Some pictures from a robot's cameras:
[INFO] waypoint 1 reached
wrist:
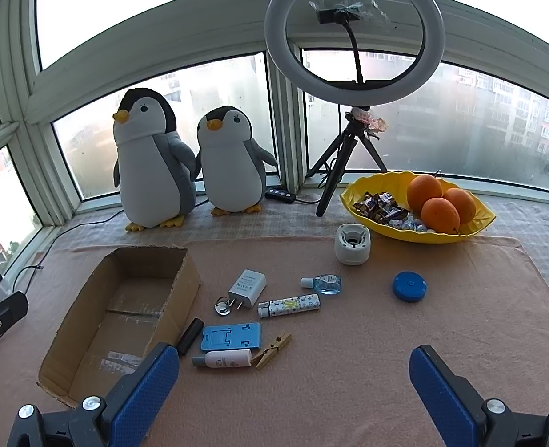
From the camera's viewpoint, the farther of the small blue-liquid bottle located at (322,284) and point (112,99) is point (112,99).
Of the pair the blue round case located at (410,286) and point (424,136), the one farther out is point (424,136).
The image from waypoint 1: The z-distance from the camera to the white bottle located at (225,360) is 284 millimeters.
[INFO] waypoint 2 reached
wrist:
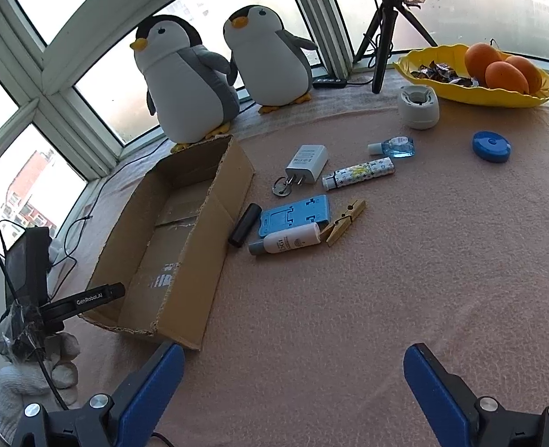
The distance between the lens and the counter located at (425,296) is 189 millimeters.
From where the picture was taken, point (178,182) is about 436 millimeters away.
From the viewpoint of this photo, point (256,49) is 411 millimeters away.
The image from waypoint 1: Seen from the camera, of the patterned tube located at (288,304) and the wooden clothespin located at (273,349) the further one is the patterned tube.
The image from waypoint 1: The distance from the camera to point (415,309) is 324 millimeters.
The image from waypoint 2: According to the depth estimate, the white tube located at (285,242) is 261 millimeters from the camera.
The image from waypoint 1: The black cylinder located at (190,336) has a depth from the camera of 321 millimeters.
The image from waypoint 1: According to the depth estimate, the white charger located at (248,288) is 364 millimeters from the camera.
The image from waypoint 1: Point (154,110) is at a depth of 475 millimeters.
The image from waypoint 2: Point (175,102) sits 486 millimeters from the camera.
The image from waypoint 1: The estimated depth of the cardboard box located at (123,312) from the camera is 371 millimeters.
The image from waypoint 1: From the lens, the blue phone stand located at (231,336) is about 322 millimeters away.
